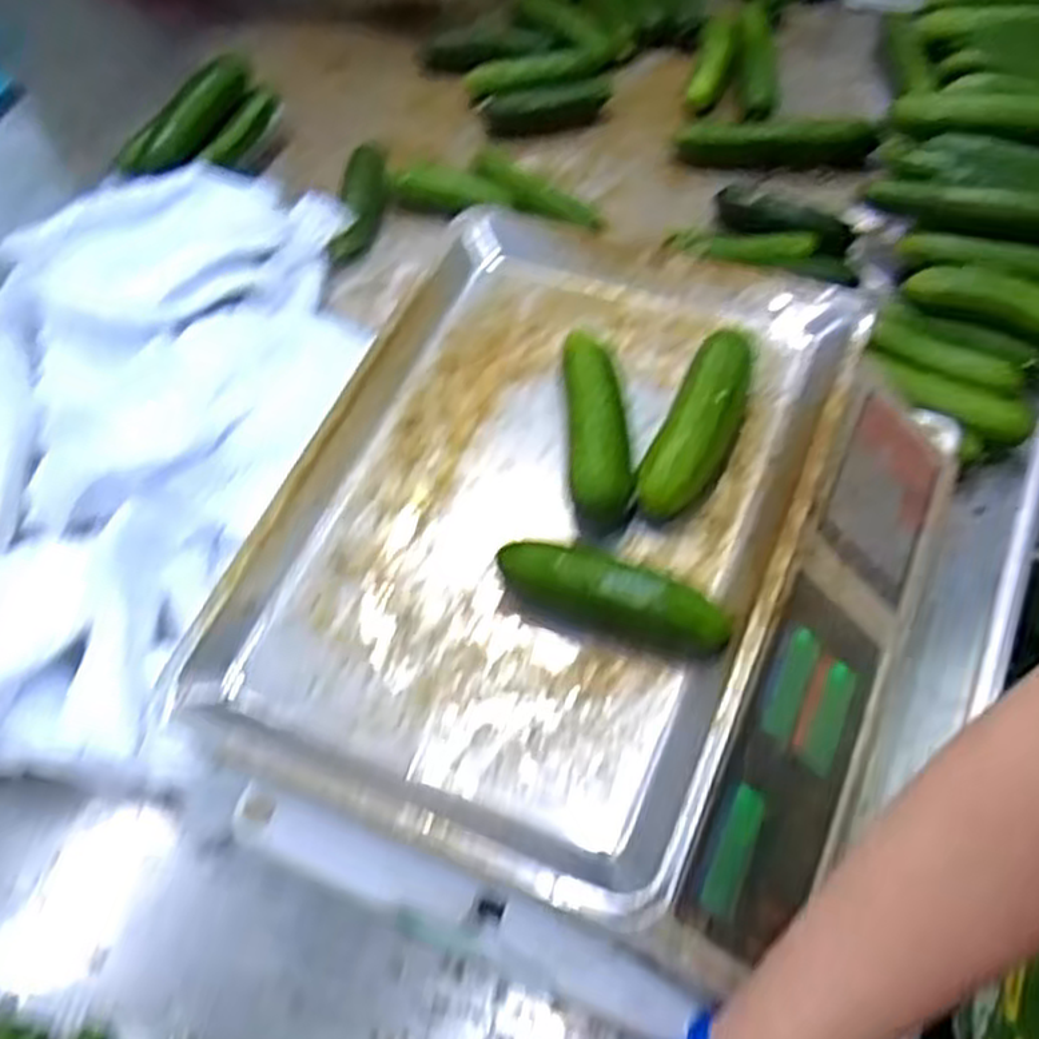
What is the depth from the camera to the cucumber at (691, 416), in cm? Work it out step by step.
Opposite edges: (746, 333), (651, 521)
Real size across the line of sight ≈ 10.4 cm
Size in pixels = √((746 − 651)² + (521 − 333)²) = 211 px
Focal length ≈ 990 px
Distance from the camera = focal length × real size / size in pixels = 990 × 10.4 / 211 = 48.8 cm
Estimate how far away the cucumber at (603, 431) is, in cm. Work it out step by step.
Opposite edges: (592, 335), (604, 532)
Real size across the line of sight ≈ 9.8 cm
Size in pixels = √((604 − 592)² + (532 − 335)²) = 197 px
Distance from the camera = focal length × real size / size in pixels = 990 × 9.8 / 197 = 49.2 cm
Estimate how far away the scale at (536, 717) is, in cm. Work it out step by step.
Opposite edges: (789, 278), (490, 896)
Real size across the line of sight ≈ 34.8 cm
Size in pixels = √((789 − 490)² + (896 − 278)²) = 687 px
Distance from the camera = focal length × real size / size in pixels = 990 × 34.8 / 687 = 50.1 cm
